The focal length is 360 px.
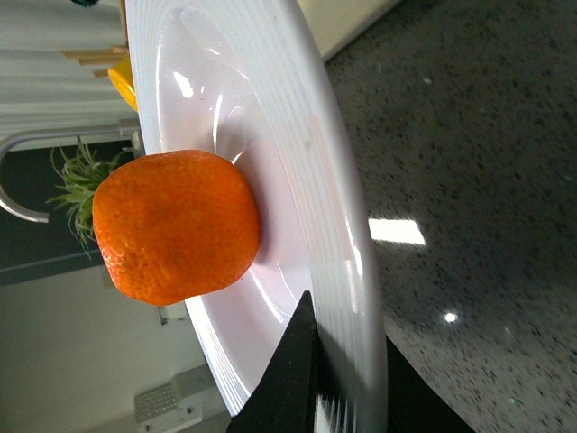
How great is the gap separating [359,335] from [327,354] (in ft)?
0.057

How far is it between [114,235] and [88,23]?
2.346ft

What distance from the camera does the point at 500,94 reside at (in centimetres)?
13.4

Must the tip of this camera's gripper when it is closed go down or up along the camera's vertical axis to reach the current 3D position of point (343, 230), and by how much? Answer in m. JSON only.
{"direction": "up", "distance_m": 0.021}

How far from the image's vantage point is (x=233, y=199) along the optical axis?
0.153 m

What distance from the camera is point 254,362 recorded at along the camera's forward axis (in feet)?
0.591

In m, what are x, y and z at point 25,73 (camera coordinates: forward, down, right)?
(0.790, -0.328, -0.585)

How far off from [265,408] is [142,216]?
0.095 meters

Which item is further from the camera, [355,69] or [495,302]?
[355,69]

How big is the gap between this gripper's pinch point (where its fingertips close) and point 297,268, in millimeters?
47

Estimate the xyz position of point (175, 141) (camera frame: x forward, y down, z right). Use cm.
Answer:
(19.7, -4.4, -6.3)

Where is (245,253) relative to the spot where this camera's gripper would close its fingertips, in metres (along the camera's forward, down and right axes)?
(0.059, -0.008, -0.027)

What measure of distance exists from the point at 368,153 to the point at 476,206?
74 millimetres

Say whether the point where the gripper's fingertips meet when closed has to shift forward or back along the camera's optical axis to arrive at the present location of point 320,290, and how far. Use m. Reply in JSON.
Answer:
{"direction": "back", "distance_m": 0.026}

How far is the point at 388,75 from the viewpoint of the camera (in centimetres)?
18.2

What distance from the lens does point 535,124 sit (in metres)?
0.126

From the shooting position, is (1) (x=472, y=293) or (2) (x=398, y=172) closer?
(1) (x=472, y=293)

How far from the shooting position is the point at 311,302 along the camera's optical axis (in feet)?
0.307

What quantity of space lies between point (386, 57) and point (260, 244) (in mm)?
114

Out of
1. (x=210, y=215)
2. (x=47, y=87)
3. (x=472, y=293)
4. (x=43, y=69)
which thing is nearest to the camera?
(x=210, y=215)

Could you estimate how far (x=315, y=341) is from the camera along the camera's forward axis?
79 millimetres

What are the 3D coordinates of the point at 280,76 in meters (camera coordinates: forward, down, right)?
(0.064, -0.026, -0.001)

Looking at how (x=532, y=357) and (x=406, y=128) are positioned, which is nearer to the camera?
(x=532, y=357)

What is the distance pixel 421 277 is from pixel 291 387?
14.6 centimetres

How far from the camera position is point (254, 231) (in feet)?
0.528

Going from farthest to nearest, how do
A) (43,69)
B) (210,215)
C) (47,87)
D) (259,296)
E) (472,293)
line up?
(47,87) > (43,69) > (259,296) > (472,293) > (210,215)

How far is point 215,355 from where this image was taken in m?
0.206
